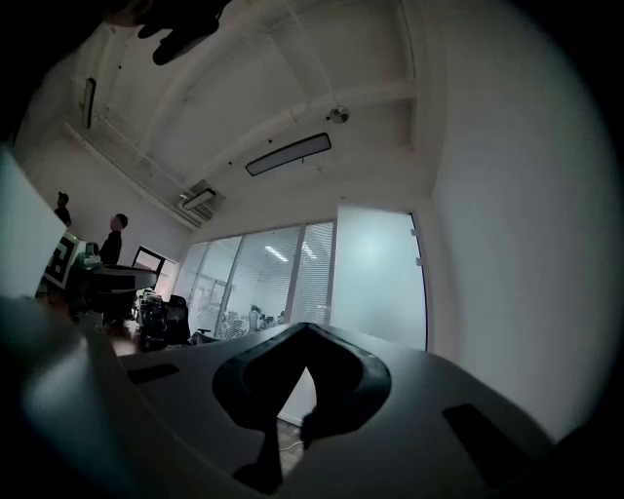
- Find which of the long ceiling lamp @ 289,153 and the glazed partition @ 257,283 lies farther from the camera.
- The glazed partition.
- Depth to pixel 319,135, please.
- 1.34 m.
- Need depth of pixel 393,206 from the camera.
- 1.58 m.
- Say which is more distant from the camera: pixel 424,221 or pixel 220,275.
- Pixel 220,275.
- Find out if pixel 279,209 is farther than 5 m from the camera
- No.
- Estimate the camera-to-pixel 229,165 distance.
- 2.66 m.
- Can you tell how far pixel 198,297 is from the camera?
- 2.35 m.
